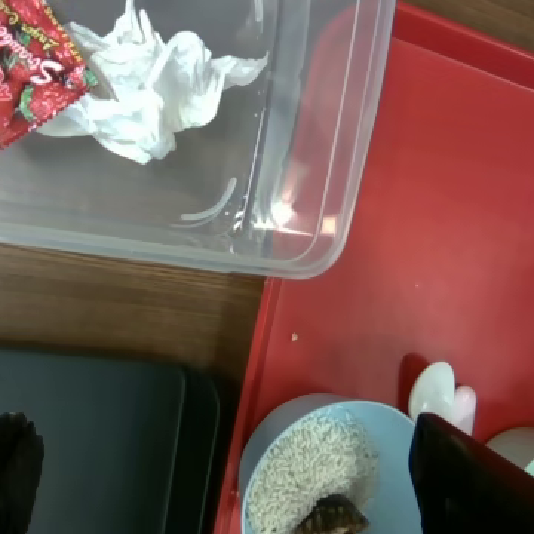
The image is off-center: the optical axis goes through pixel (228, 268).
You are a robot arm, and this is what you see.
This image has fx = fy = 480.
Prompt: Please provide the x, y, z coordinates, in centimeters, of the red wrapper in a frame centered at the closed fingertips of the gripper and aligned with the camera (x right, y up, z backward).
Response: -8.9, 12.0, -11.9

